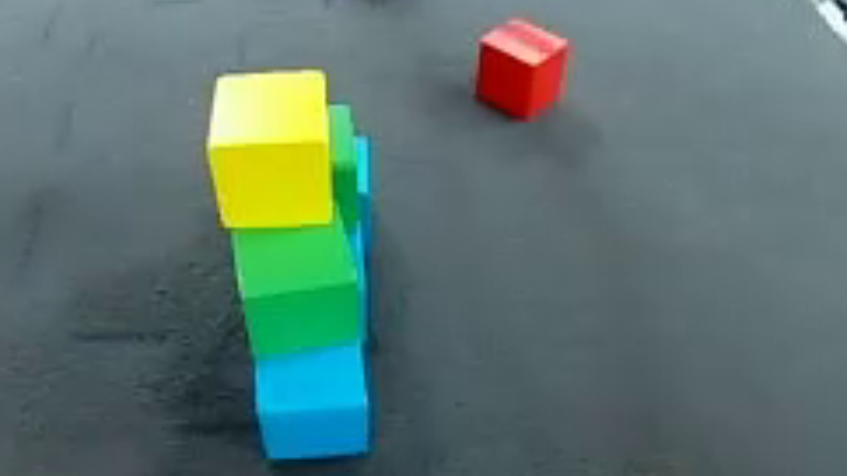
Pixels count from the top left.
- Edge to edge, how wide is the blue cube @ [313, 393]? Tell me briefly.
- 3.0 cm wide.
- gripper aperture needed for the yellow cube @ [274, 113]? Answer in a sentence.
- It measures about 3.1 cm.
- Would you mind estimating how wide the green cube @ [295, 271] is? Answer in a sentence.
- I'd say 3.0 cm.
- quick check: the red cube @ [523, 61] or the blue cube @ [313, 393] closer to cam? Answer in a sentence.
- It's the blue cube.
